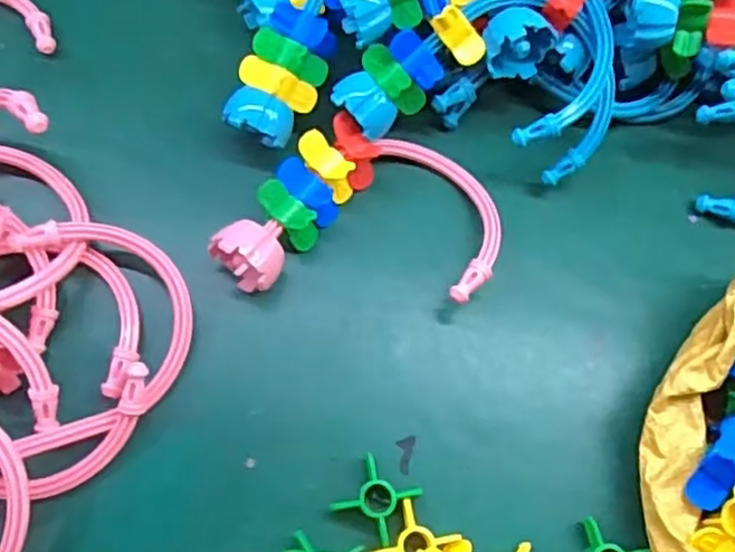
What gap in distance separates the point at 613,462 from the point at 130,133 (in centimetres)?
40.8

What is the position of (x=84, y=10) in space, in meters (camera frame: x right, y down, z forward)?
(-0.214, -0.200, 0.559)

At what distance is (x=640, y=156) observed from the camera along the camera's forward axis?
0.559m

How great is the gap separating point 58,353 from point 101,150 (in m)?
0.151

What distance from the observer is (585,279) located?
54.4 cm

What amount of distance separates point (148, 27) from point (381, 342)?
29.2 centimetres

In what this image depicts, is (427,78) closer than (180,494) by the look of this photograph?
No

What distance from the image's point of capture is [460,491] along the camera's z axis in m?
0.476

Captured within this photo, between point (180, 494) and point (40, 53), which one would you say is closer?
point (180, 494)

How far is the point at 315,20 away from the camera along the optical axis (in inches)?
20.02

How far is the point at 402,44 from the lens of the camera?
1.648ft

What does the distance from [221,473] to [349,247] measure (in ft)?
0.575

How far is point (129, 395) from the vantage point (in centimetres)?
45.4

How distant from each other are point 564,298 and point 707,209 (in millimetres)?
125

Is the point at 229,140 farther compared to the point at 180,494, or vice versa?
the point at 229,140

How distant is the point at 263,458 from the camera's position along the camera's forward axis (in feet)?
1.560

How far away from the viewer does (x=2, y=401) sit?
47.9cm

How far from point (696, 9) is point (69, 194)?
44.5cm

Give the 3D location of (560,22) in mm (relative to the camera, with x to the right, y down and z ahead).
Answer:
(131, -173, 505)

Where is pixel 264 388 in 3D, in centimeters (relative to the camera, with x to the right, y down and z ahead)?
(-6.9, 7.5, 49.4)

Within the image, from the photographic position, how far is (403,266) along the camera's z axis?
1.736ft
